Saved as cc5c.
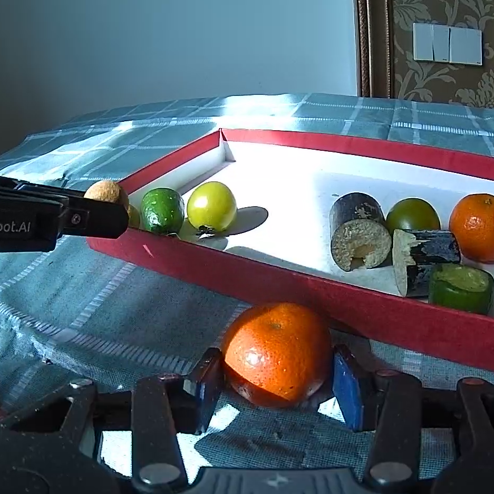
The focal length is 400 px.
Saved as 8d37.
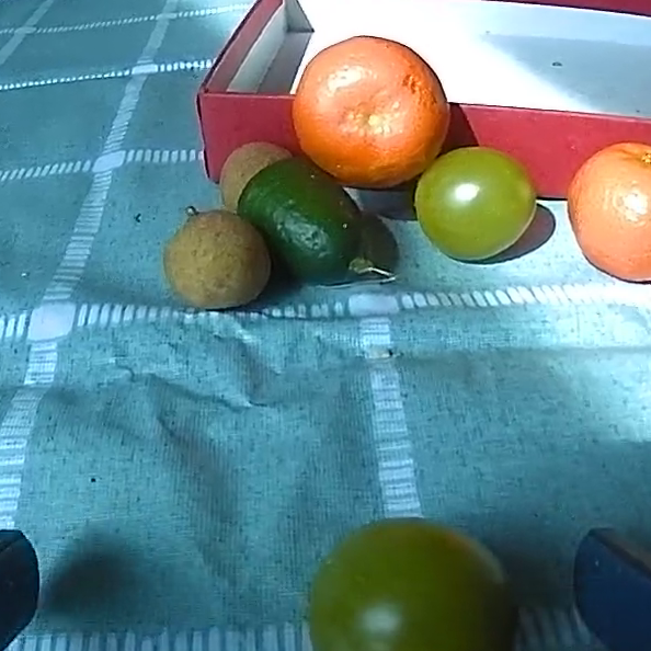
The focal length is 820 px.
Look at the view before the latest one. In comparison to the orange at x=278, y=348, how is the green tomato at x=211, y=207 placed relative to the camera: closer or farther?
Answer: farther
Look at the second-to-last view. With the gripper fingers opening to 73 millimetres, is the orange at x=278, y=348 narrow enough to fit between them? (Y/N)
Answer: Y
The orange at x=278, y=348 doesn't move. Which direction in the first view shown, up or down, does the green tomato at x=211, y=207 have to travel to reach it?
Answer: down
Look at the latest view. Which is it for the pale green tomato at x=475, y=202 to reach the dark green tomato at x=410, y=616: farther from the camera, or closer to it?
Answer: closer
